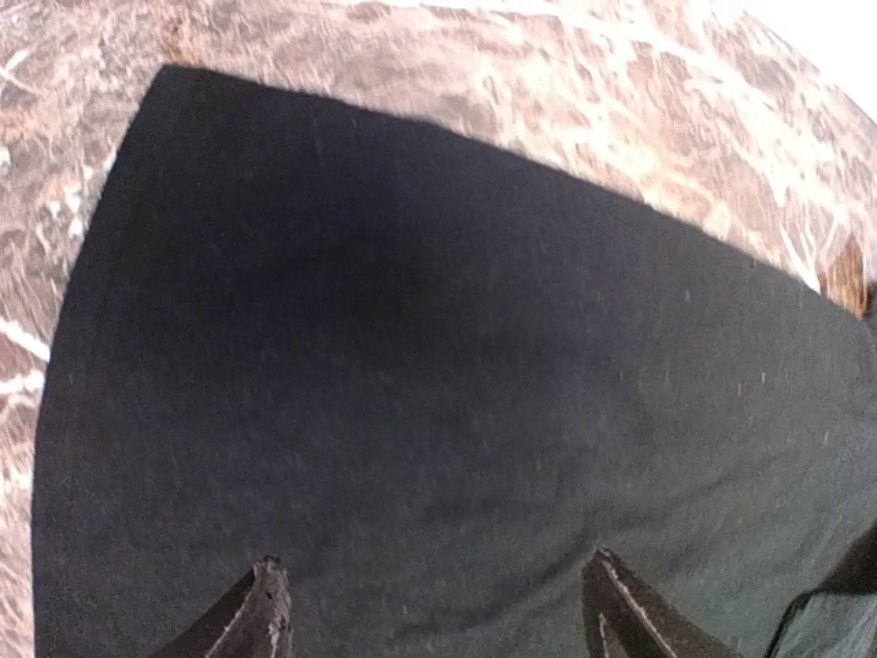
side-to-side offset of the black cloth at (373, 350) from fingertips
Reply in plain English. That's 22 millimetres to the left.
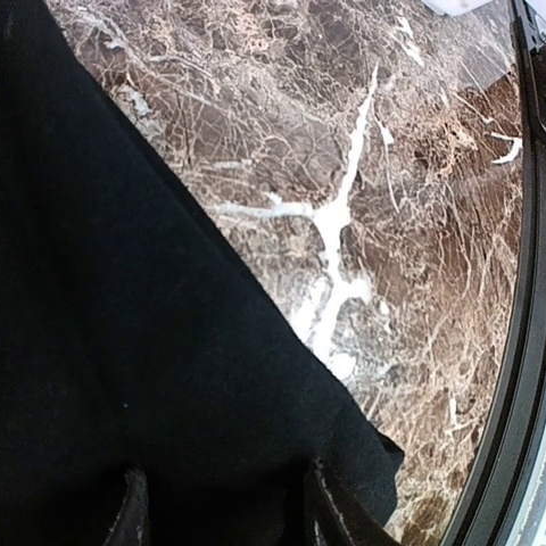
side-to-side offset of the black garment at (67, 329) from fingertips
Reply in plain English. That's 44 millimetres to the left.
